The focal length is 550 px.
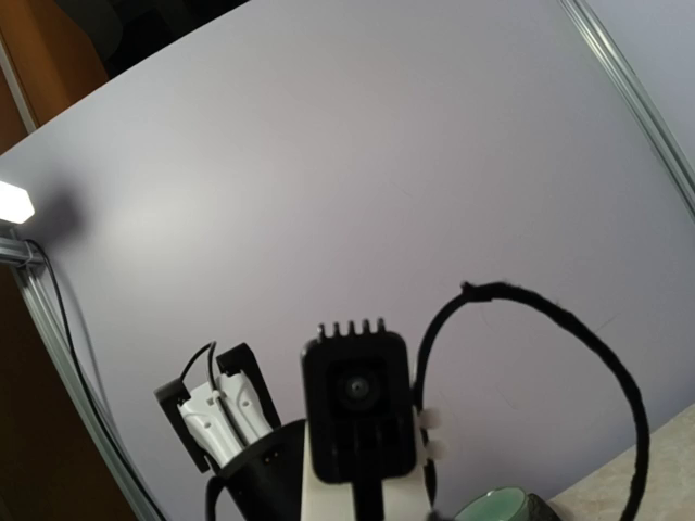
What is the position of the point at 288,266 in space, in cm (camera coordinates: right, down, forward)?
(-8.2, 0.9, 84.2)

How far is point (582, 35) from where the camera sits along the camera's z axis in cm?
85.5

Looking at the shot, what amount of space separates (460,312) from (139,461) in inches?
21.93

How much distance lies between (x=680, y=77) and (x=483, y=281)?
43.2 cm

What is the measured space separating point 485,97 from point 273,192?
0.371 metres

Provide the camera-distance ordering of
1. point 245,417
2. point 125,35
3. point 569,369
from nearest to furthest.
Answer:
point 245,417 < point 569,369 < point 125,35

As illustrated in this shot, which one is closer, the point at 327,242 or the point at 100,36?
the point at 327,242

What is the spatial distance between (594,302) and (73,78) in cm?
167.8

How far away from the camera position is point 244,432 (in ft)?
1.313

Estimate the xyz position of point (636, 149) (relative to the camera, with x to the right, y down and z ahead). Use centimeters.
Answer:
(48.7, -18.4, 84.1)

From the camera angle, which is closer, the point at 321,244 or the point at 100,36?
the point at 321,244

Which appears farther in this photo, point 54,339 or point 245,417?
point 54,339

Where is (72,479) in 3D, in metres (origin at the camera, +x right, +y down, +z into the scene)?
(-0.666, 0.539, 1.234)

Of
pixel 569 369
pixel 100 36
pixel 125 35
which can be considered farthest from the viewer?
pixel 125 35

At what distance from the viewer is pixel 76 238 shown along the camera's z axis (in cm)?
85.1

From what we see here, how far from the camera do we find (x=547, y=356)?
82.2 cm

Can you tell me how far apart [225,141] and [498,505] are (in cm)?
67.3

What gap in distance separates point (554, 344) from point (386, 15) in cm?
59.2

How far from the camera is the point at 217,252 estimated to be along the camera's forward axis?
84.5cm

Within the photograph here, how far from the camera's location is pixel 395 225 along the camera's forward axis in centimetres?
84.2

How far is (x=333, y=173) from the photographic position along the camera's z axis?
84.9 centimetres

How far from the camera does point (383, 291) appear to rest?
0.836 metres

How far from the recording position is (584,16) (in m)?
0.844
